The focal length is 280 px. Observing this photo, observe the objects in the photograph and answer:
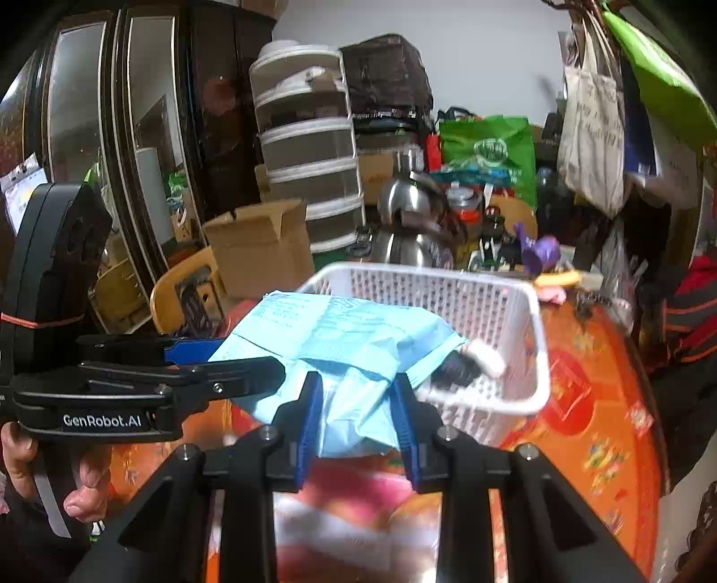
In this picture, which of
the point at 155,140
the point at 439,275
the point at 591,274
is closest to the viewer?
the point at 439,275

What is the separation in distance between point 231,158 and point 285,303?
3.825 feet

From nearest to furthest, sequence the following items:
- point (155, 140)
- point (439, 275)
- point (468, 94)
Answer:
point (439, 275)
point (468, 94)
point (155, 140)

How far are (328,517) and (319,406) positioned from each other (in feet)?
0.555

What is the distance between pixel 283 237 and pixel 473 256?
399 millimetres

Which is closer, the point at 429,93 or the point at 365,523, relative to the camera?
the point at 365,523

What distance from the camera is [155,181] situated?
1.004 m

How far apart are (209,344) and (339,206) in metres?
0.532

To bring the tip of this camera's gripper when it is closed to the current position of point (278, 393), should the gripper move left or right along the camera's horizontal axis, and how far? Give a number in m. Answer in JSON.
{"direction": "left", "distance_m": 0.042}

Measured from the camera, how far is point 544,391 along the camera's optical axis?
0.578ft

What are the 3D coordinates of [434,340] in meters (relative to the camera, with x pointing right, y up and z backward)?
(0.040, -0.016, -0.136)

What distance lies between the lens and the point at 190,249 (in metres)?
1.254

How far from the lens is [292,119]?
56.1 cm

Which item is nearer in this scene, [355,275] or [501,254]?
[355,275]

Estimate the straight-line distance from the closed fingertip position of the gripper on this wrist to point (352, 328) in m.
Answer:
0.029

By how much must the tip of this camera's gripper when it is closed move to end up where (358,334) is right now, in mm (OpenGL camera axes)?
(0, 24, -5)

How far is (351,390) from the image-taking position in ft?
0.372

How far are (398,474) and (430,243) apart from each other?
35.0cm

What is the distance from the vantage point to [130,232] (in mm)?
657

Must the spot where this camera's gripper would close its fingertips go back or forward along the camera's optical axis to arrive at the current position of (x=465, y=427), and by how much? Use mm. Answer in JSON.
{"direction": "forward", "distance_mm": 86}

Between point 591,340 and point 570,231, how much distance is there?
66.9cm

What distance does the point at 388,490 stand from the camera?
22.8cm

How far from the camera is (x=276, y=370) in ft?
0.453

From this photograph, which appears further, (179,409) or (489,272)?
(489,272)

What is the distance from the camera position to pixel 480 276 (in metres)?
0.345

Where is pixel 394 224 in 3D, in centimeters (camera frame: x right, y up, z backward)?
(6.6, 14.0, -44.7)

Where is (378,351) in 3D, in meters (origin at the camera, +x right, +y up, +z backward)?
(0.010, -0.020, -0.122)
